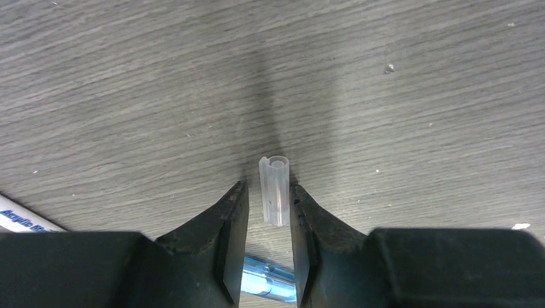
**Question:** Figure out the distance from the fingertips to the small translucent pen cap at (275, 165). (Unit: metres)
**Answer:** 0.017 metres

